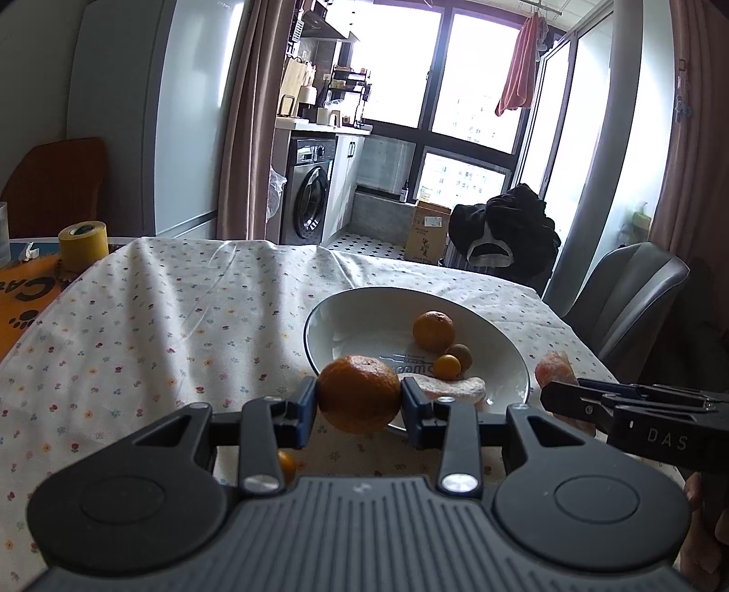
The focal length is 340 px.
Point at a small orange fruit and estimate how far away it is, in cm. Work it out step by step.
Pixel: (433, 331)
Edges: (419, 316), (448, 346)
Size in the image = √((448 − 419)² + (346 − 316)²) = 42 px
True size ≈ 4.3 cm
Depth = focal length × true size ÷ size in the image = 340 × 4.3 ÷ 42 = 34.8 cm
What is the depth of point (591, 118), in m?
1.172
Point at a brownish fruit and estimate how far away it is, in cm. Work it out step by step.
Pixel: (358, 389)
Edges: (358, 355), (358, 433)
Size in the image = 433 − 355 = 78 px
True size ≈ 3.2 cm
Depth = focal length × true size ÷ size in the image = 340 × 3.2 ÷ 78 = 13.9 cm
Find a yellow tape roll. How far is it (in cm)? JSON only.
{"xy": [82, 243], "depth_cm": 34.5}
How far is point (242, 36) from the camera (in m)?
0.854
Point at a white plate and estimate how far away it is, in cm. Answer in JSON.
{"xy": [363, 321], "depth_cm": 34.8}
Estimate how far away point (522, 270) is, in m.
1.192
